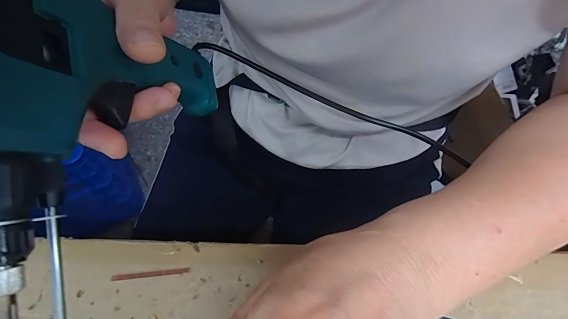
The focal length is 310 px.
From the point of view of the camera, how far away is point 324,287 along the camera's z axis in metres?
0.12

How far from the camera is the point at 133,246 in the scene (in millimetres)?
200

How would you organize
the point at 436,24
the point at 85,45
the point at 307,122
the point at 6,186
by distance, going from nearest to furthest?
the point at 6,186 < the point at 85,45 < the point at 436,24 < the point at 307,122

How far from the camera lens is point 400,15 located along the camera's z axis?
0.569 feet

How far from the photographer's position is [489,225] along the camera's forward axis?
0.15 meters

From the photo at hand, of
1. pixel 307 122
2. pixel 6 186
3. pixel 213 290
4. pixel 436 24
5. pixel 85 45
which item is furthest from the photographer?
pixel 307 122

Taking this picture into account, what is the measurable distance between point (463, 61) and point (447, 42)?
2.2cm

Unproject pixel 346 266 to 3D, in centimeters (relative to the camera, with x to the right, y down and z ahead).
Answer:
(2.6, 4.5, 13.3)

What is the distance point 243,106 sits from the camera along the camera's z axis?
34.2cm

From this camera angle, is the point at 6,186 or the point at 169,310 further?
the point at 169,310

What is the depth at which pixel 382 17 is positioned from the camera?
0.588 ft

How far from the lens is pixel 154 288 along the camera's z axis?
0.623ft

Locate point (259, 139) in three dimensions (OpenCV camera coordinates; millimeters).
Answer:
(-27, -22, 344)

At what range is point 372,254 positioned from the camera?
0.14 meters

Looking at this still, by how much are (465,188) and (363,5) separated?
11.6 centimetres

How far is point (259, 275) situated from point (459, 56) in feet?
0.59

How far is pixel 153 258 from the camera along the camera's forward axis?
7.77 inches

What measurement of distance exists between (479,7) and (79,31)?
0.19m

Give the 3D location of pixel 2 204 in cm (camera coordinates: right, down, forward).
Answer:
(-8.9, 1.4, 9.7)

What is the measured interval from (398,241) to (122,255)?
0.542ft

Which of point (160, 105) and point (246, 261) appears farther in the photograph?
point (246, 261)

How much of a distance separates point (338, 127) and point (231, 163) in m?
0.14
